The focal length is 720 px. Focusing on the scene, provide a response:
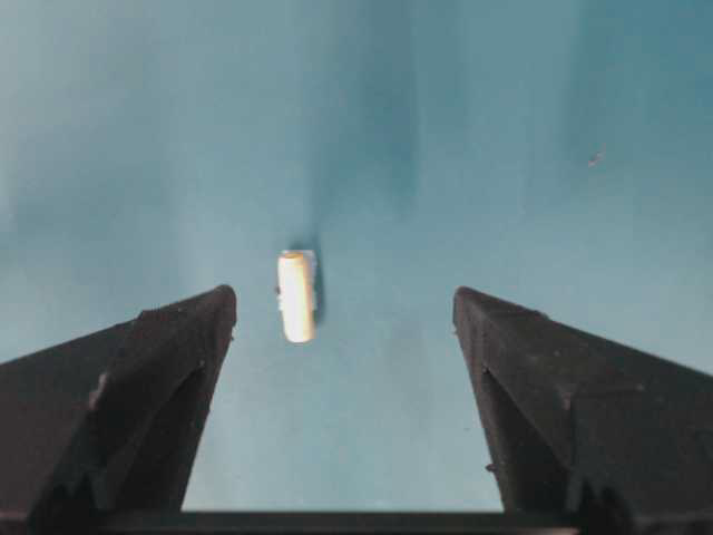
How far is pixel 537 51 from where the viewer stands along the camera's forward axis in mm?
166

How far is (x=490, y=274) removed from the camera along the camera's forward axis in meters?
0.181

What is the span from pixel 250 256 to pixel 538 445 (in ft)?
0.281

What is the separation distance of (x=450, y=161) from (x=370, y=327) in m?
0.046

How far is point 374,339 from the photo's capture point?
0.606 feet

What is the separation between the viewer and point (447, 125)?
0.170 m

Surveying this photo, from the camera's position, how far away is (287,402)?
0.620ft

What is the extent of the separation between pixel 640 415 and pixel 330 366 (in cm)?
11.1

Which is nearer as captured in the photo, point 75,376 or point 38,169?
point 75,376

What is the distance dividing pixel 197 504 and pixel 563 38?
0.150 m

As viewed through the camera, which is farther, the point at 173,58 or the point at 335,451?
the point at 335,451

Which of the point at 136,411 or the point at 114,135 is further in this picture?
the point at 114,135

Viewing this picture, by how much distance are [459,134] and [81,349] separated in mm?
101

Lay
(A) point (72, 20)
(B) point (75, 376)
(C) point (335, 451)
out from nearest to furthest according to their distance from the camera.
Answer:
(B) point (75, 376) → (A) point (72, 20) → (C) point (335, 451)

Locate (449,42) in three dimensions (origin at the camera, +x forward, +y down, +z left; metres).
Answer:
(0.164, -0.053, -0.022)

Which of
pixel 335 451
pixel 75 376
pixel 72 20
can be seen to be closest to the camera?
pixel 75 376

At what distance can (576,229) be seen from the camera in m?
0.178

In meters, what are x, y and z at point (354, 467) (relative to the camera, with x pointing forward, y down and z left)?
(0.195, 0.051, -0.001)

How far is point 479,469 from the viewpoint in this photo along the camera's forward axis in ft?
0.645

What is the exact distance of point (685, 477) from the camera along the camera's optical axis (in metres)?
0.077

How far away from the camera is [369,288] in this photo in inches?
7.11

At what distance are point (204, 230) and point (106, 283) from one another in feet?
0.091

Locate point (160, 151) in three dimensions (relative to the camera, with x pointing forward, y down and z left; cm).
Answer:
(16.8, -2.9, 4.4)
